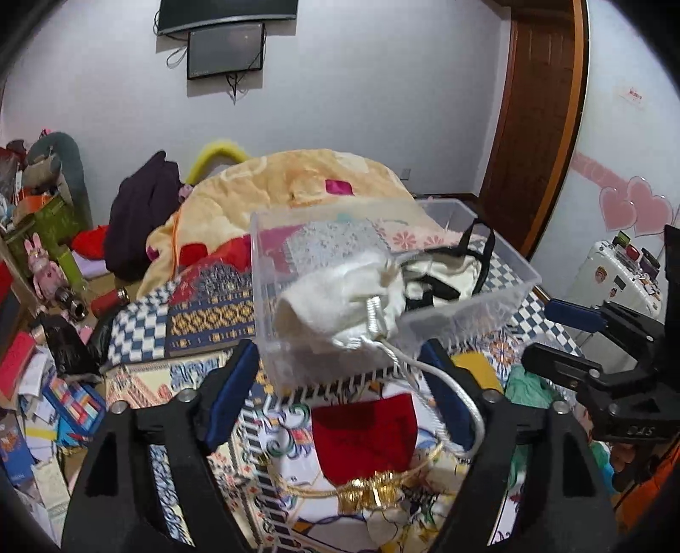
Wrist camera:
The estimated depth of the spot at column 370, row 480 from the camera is 12.0 centimetres.
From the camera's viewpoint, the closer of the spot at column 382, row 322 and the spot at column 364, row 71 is the spot at column 382, row 322.
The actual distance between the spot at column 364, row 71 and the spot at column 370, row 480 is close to 174.6 centimetres.
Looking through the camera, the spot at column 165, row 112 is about 95.9 centimetres away.
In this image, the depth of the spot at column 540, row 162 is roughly 139.6 centimetres.
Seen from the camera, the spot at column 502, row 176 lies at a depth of 180.8 centimetres.
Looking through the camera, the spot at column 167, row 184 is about 65.6 centimetres away.
